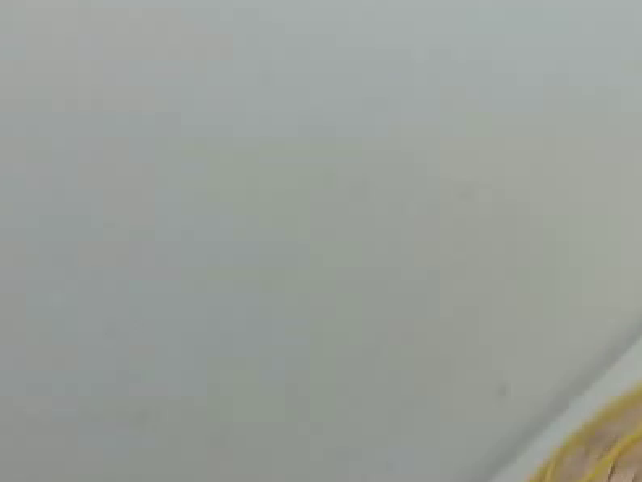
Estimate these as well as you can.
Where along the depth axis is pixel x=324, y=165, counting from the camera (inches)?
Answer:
Estimated at 30.2 in.
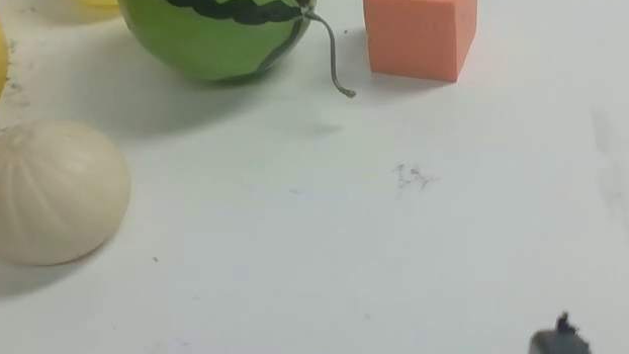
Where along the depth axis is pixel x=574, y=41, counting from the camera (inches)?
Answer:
Estimated at 14.0 in.
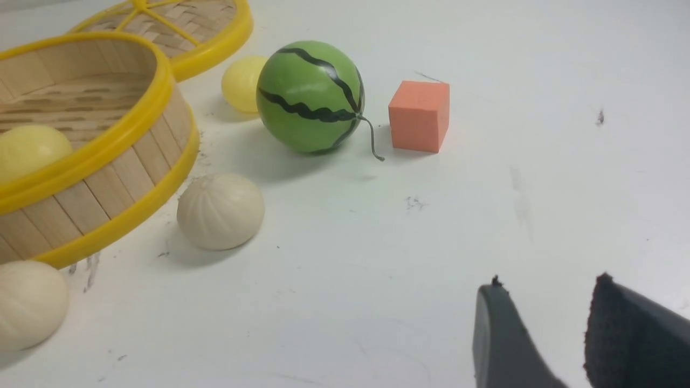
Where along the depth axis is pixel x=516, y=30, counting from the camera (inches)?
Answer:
Estimated at 17.7 in.
